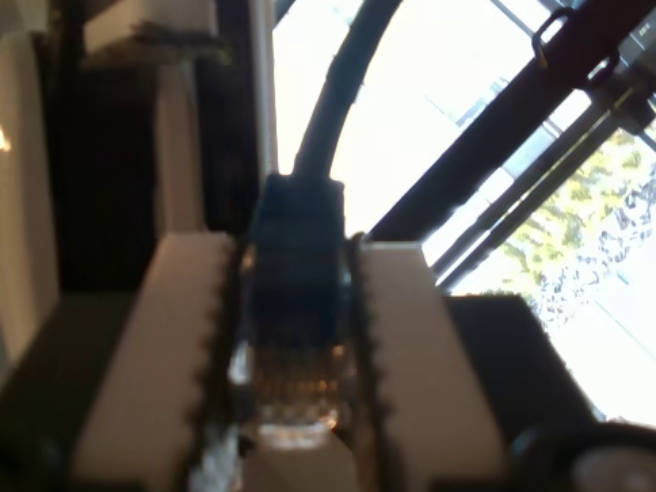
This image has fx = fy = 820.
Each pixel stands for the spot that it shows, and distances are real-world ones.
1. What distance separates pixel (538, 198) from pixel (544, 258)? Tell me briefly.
0.31 meters
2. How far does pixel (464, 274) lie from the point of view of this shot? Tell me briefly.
Depth: 4.05 meters.
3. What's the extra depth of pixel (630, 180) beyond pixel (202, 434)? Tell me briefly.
by 3.70 meters
